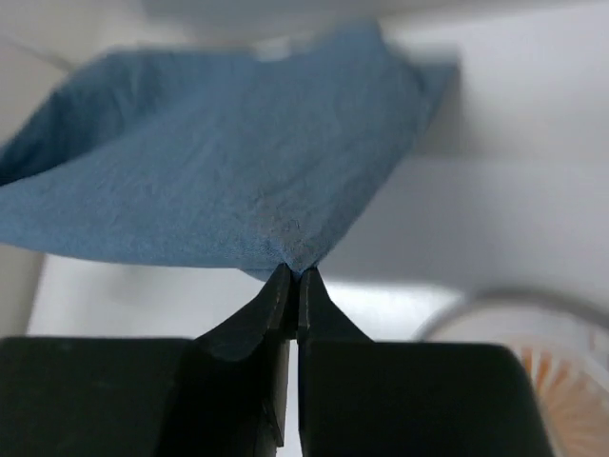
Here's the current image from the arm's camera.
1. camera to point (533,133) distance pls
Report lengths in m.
0.333
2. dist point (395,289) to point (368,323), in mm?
43
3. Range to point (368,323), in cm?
37.1
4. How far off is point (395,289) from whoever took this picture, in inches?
14.4
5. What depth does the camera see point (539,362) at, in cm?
29.6
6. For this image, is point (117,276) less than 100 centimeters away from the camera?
Yes
